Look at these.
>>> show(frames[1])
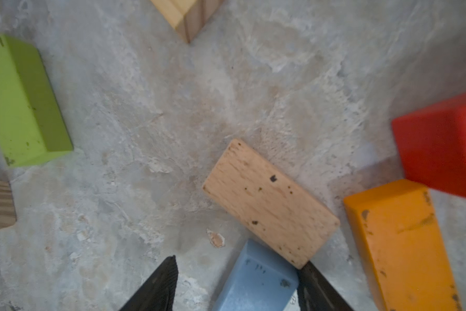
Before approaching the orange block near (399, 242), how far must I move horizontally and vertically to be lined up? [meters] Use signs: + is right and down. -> [+0.072, -0.027]
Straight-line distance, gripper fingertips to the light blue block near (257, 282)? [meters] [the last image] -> 0.014
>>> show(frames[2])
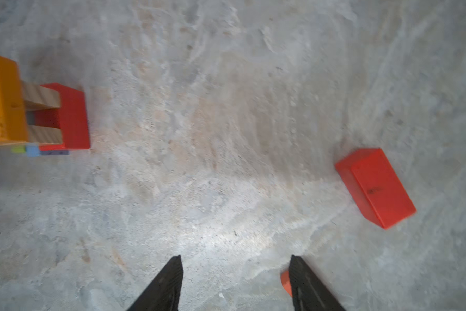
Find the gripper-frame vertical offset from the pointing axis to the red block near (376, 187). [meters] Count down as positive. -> -0.006
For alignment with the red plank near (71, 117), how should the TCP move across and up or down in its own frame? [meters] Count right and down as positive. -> [-0.169, -0.049]
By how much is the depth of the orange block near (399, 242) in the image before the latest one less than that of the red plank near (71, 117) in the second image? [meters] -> 0.108
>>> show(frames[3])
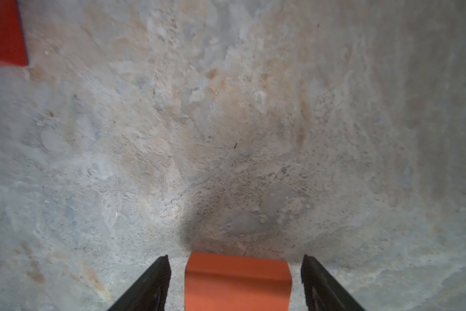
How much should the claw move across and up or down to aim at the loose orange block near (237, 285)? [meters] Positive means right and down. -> [+0.003, +0.008]
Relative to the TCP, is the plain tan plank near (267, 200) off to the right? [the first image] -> yes
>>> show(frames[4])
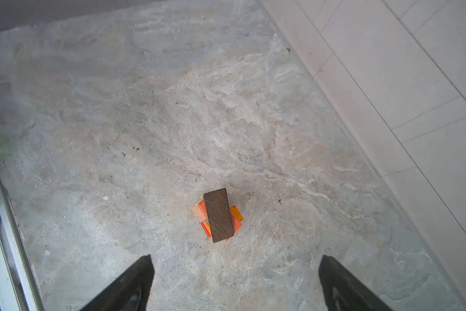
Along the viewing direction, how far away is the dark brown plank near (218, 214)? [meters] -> 0.233
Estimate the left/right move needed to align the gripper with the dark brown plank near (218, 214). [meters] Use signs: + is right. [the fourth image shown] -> -0.019
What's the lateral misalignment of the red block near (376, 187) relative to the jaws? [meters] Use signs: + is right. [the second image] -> +0.122
